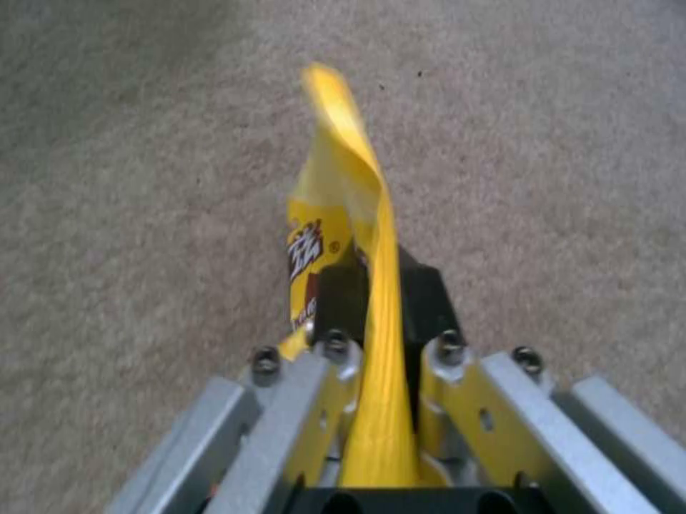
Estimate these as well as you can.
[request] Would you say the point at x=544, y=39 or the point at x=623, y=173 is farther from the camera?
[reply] The point at x=544, y=39
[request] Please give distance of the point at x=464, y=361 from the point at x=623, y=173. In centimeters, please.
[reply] 18.4 centimeters
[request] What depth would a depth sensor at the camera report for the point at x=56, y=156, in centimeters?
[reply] 18.1 centimeters
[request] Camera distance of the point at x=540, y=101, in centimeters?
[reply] 23.3 centimeters
